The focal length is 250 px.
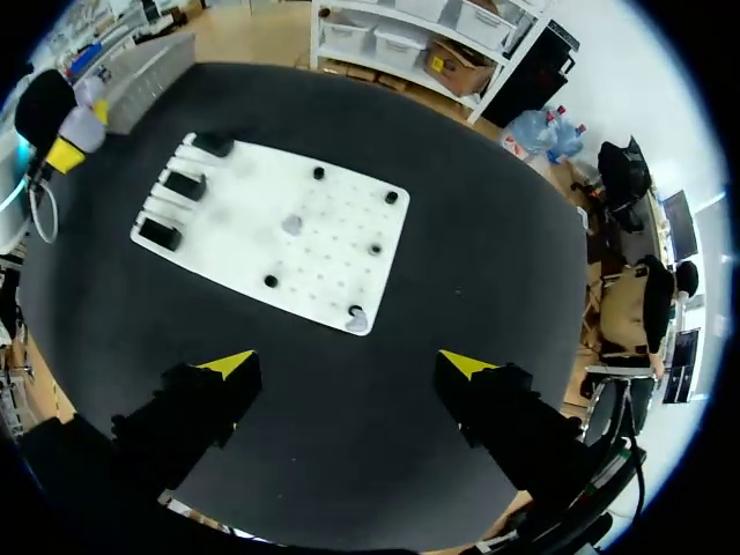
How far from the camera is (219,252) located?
0.696 ft

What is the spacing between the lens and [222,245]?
0.214 meters

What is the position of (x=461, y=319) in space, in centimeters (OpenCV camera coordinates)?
(11.3, 5.4, 24.1)

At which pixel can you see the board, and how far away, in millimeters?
(232,248), 215 millimeters

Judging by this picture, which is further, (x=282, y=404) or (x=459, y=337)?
(x=459, y=337)

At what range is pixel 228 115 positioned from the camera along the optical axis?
25.4 cm

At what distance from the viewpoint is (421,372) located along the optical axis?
0.735ft

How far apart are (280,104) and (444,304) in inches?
12.87

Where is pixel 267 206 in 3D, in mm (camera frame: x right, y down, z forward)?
(-88, -63, 229)

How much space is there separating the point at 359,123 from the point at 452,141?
0.132m

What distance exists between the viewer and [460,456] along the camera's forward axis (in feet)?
0.689

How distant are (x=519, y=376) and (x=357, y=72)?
177.6cm

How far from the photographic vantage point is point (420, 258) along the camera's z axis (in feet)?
0.810

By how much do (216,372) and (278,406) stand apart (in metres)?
0.163

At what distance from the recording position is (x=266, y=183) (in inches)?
9.19

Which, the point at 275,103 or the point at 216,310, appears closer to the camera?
the point at 216,310

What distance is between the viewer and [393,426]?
0.209 m

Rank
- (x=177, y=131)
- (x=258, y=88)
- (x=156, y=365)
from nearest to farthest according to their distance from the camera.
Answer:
(x=156, y=365) < (x=177, y=131) < (x=258, y=88)

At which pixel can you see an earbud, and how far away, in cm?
(356,316), 20.2 cm
